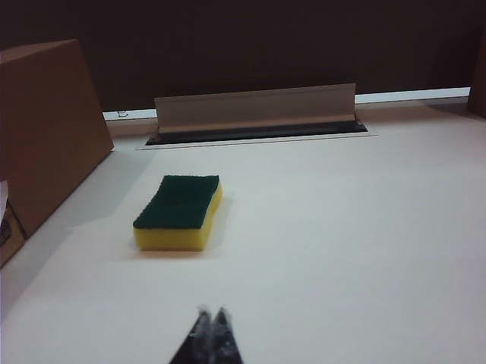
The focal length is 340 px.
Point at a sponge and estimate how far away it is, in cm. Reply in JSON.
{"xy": [180, 212], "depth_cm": 35.7}
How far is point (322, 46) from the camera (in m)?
0.63
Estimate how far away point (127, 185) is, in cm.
47.5
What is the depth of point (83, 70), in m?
0.50
